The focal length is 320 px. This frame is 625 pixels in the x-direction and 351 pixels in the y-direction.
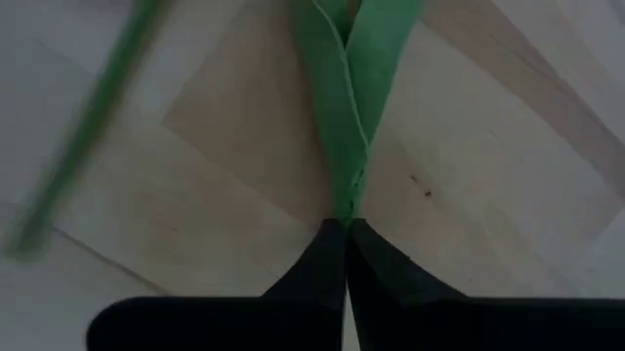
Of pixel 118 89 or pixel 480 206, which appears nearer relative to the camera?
pixel 118 89

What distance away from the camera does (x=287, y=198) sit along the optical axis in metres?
0.10

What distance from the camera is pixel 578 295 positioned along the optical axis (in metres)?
0.12

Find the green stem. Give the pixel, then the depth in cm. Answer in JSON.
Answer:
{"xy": [341, 116], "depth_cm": 9.6}

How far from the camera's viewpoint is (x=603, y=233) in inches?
4.61

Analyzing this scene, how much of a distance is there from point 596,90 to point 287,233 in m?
0.11

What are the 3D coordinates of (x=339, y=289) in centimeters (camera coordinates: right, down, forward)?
(0.5, 2.2, 6.1)

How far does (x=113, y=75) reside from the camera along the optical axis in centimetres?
8.5

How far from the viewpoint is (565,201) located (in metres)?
0.11

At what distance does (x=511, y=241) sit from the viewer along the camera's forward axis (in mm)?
113

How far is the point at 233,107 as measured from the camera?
91 millimetres

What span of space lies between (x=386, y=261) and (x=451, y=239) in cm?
5.0

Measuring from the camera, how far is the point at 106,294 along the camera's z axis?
99mm

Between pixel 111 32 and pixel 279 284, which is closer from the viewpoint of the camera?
pixel 279 284

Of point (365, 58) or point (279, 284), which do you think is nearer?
point (279, 284)

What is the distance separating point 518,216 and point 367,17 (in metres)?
0.09

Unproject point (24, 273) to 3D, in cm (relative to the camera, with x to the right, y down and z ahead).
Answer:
(-8.8, 2.9, 9.4)

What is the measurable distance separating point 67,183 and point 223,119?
0.05 meters
